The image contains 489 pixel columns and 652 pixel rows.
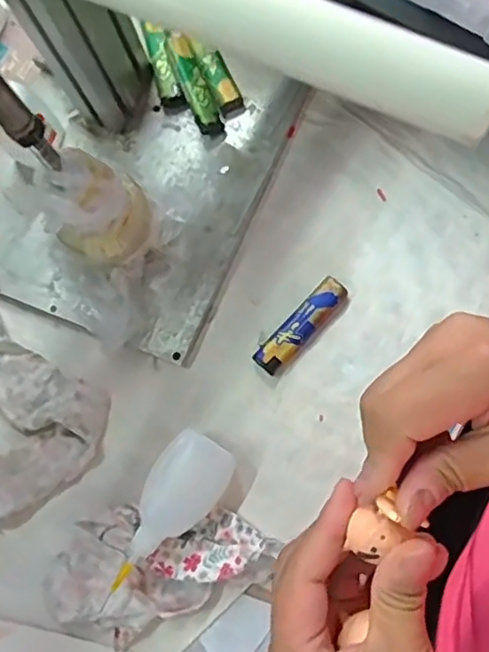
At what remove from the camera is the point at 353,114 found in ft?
1.53

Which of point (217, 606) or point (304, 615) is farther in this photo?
point (217, 606)

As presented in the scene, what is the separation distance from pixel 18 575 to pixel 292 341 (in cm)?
23.1

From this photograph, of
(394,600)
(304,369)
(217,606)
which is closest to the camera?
(394,600)

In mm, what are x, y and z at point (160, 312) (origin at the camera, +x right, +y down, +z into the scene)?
(-58, -9, 443)

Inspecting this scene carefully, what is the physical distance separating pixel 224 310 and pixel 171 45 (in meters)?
0.21

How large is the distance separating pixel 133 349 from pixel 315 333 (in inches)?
5.04

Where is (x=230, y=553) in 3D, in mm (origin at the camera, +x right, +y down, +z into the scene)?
(-8, 143, 389)

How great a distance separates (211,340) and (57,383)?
4.37 inches

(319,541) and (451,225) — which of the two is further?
(451,225)

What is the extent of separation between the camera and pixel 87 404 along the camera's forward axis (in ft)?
1.41

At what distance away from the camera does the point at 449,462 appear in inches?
9.88

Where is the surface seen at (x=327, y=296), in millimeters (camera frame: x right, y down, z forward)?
(59, -20, 428)

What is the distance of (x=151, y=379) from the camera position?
1.448 ft

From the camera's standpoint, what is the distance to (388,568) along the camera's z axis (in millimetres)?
248

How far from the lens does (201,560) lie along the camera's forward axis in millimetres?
394

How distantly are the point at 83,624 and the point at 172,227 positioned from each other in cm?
26.6

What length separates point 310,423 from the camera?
41.9cm

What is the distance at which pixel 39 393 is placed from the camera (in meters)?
0.44

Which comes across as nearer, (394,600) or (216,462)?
(394,600)

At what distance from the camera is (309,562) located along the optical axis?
25.8cm

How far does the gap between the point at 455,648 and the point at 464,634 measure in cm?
1.1

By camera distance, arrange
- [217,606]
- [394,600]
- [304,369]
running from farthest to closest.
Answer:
[304,369] → [217,606] → [394,600]
